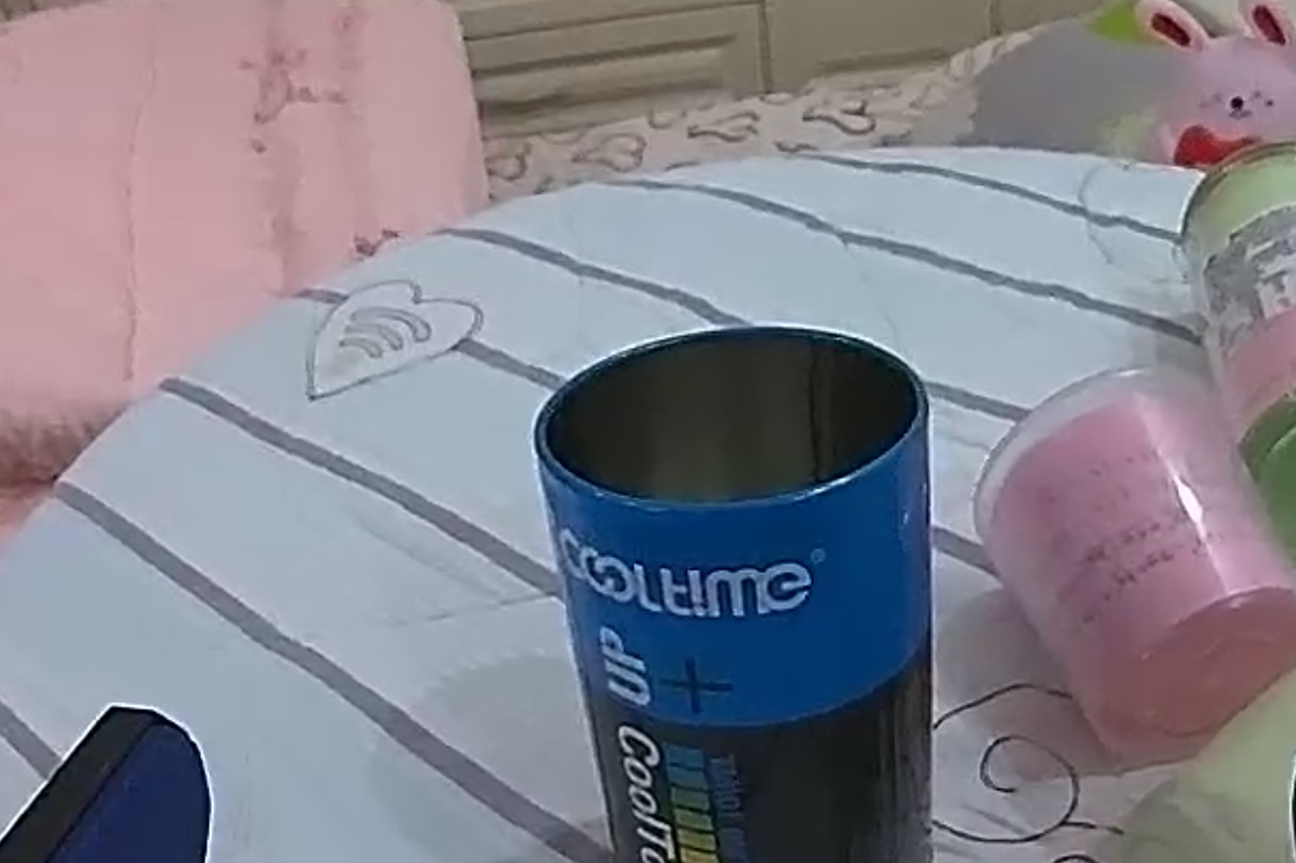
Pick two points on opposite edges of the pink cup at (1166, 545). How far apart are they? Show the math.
Physical span: about 5.5 cm
Edges: (1034, 625), (1254, 493)
Apparent span = sqrt((1254 - 1034)^2 + (625 - 493)^2) = 257 px
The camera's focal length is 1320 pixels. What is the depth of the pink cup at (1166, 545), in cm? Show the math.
Distance = focal length * physical span / apparent span = 1320 * 5.5 / 257 = 28.2 cm
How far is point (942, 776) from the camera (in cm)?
27.4
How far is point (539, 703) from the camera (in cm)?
29.9
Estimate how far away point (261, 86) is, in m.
1.190
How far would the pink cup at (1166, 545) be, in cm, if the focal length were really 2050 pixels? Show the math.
Distance = focal length * physical span / apparent span = 2050 * 5.5 / 257 = 43.9 cm
